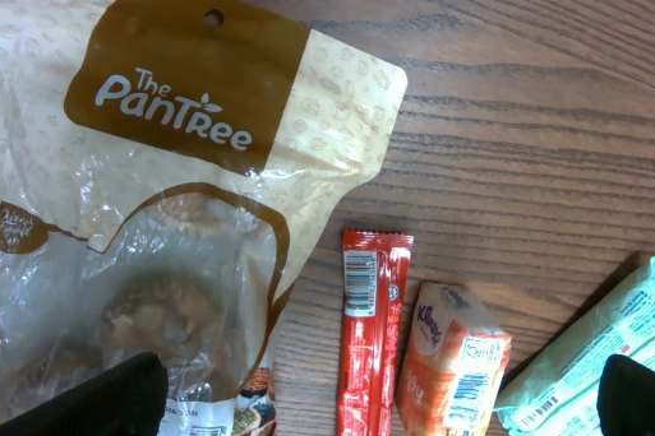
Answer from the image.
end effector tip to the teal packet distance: 195 millimeters
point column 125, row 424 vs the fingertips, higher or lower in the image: lower
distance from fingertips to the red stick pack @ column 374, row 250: 103 millimeters
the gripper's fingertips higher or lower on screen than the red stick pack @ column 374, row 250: lower
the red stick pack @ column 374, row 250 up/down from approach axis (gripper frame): down 22 millimeters
